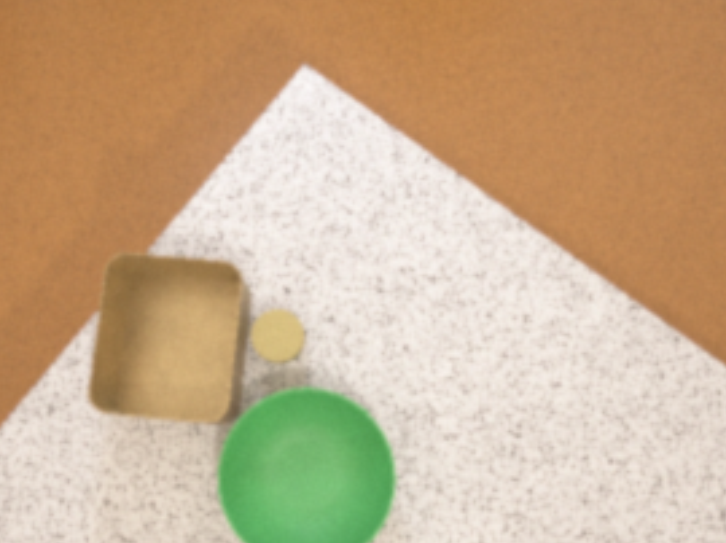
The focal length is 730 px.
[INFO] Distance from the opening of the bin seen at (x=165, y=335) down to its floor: 8.7 cm
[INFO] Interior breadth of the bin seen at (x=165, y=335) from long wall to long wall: 14.0 cm
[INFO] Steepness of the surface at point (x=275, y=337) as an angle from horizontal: 0 degrees
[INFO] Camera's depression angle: 76 degrees
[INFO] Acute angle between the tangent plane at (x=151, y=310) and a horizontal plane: 0 degrees
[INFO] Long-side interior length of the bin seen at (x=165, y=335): 16.3 cm
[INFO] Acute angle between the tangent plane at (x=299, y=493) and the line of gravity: 90 degrees
